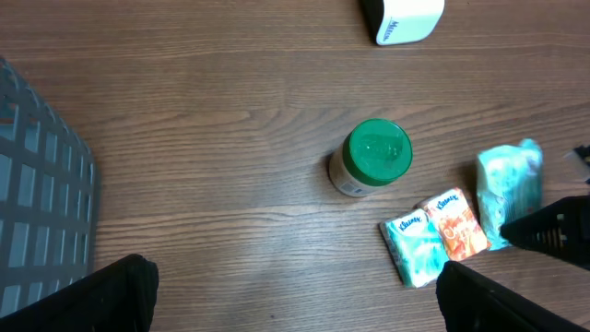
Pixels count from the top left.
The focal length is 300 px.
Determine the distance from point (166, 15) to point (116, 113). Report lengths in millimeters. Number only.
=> 155
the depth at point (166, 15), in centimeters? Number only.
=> 40.2
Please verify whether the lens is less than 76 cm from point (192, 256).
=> yep
